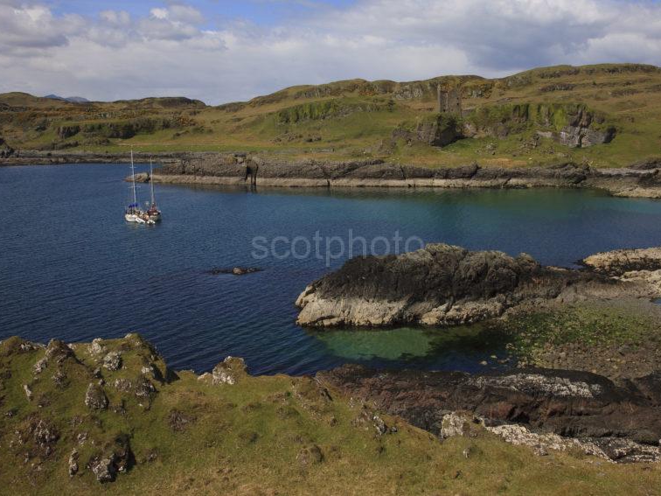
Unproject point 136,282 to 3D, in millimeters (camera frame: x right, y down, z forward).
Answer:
(-21770, 3846, 60422)

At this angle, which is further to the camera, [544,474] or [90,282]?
[90,282]

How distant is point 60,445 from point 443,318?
34.8 meters

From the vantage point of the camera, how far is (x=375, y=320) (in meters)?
49.2

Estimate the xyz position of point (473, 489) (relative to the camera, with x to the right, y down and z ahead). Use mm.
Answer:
(5782, 9762, 21524)

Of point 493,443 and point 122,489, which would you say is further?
point 493,443

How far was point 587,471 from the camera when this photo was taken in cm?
2257

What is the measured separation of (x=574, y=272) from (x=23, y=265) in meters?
64.2

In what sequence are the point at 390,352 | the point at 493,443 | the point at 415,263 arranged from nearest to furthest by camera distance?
1. the point at 493,443
2. the point at 390,352
3. the point at 415,263

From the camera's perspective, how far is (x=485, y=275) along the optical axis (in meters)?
52.6

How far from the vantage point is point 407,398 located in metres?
32.8

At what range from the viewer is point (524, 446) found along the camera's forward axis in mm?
25302

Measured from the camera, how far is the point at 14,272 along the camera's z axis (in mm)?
62676

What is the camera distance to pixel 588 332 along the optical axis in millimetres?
45829

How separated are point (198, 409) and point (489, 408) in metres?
16.6

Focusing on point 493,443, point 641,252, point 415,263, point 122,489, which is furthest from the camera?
point 641,252

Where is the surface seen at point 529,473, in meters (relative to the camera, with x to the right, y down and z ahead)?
(8.43, 9.57, 22.53)

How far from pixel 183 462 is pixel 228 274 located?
4257cm

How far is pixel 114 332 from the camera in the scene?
46310 mm

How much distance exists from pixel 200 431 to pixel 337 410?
6.42 m

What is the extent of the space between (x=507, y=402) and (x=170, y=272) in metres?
45.5

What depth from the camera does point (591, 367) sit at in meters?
39.4

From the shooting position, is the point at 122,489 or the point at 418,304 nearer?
the point at 122,489
